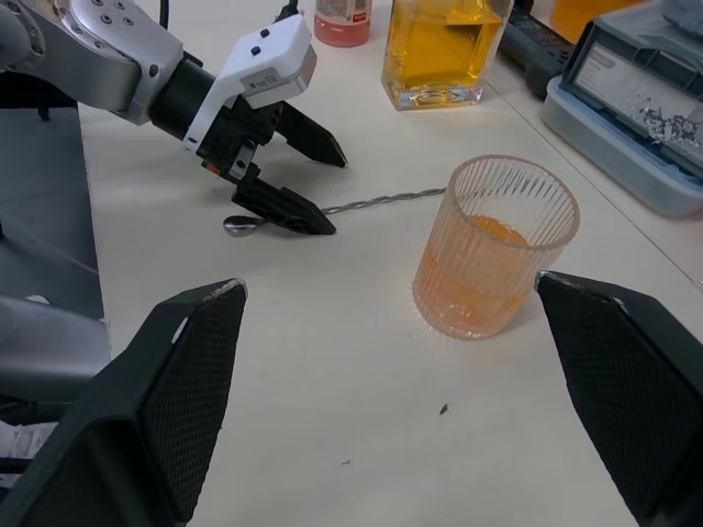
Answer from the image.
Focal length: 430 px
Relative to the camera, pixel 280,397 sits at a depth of 0.236 metres.
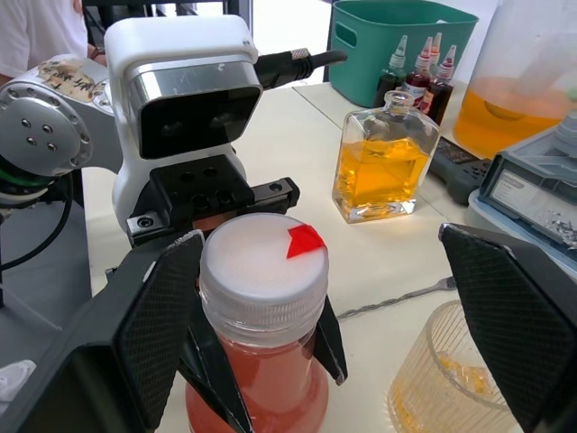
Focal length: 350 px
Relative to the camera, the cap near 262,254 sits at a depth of 0.102 metres.
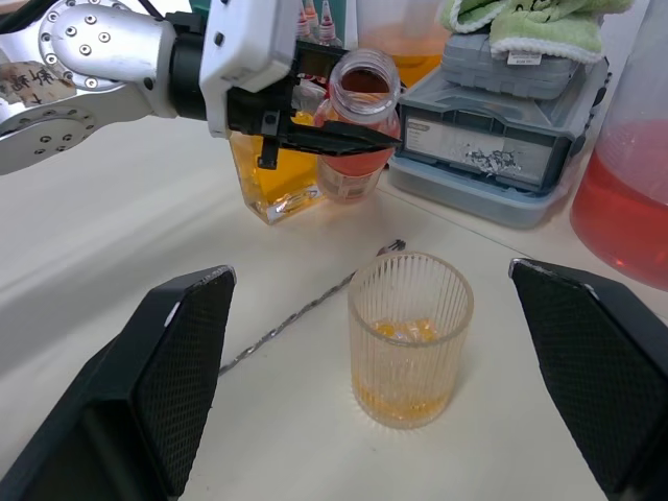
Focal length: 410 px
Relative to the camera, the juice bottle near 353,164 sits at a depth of 0.308 metres.
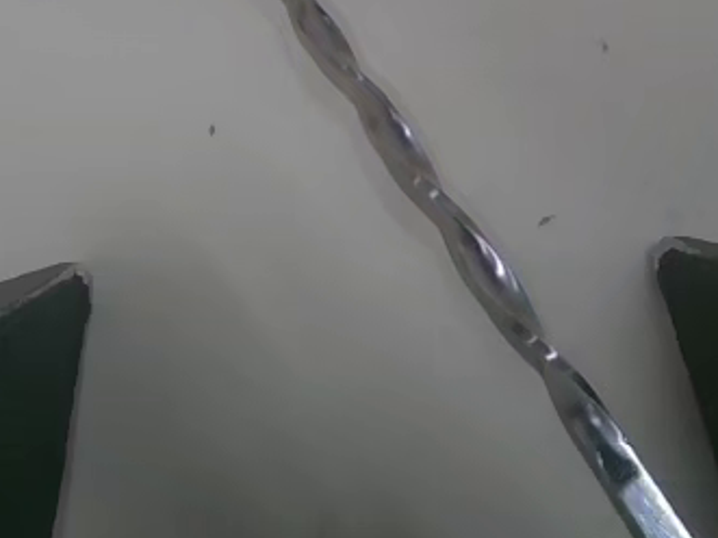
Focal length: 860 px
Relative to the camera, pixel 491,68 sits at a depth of 0.113 metres.
